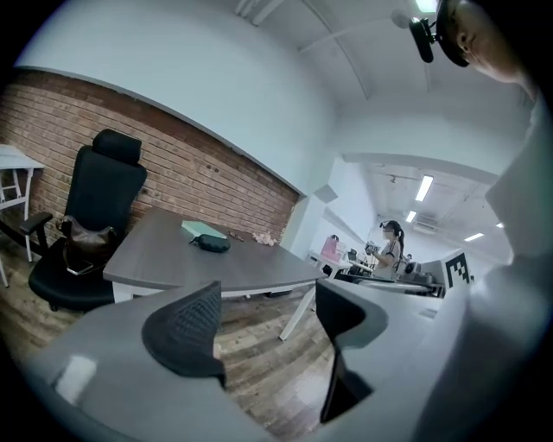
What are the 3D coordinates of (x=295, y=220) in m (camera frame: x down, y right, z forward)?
(0.032, 0.284, 1.648)

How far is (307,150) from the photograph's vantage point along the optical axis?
1.421 meters

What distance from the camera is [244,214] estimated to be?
4.175 feet

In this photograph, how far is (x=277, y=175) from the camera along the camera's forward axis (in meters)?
1.282

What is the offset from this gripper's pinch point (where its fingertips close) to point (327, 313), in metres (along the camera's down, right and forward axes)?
(0.008, 0.027, -0.042)

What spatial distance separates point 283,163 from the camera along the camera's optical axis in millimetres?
1251

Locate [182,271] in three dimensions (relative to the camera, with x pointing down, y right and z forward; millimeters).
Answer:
(170, -285, 348)

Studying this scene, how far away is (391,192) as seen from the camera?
134.65 inches

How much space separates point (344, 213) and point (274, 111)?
91.37 inches

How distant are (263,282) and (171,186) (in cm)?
92.4

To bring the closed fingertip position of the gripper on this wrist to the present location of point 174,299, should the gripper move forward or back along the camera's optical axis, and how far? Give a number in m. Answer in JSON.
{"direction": "back", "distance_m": 0.067}

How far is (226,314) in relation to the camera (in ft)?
3.380

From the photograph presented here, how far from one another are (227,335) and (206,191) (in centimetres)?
120.4

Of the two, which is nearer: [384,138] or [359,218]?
[384,138]

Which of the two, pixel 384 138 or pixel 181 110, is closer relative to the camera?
pixel 181 110

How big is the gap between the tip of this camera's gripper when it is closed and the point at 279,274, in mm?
585

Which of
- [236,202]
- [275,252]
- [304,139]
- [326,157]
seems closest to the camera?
[275,252]

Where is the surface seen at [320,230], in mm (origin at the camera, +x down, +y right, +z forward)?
(248, 922, 2401)

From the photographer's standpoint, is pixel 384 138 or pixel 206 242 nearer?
pixel 206 242

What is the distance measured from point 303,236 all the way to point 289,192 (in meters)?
0.615

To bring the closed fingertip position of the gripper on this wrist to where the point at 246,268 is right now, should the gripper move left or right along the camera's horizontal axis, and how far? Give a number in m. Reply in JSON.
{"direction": "left", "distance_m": 0.128}

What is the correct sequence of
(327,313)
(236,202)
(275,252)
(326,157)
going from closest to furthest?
(327,313) → (275,252) → (236,202) → (326,157)

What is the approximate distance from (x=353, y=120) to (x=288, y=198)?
1.593 metres

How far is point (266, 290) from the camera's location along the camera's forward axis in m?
0.516

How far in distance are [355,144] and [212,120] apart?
1.698 meters

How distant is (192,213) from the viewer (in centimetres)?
96.0

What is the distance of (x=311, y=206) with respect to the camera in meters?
1.624
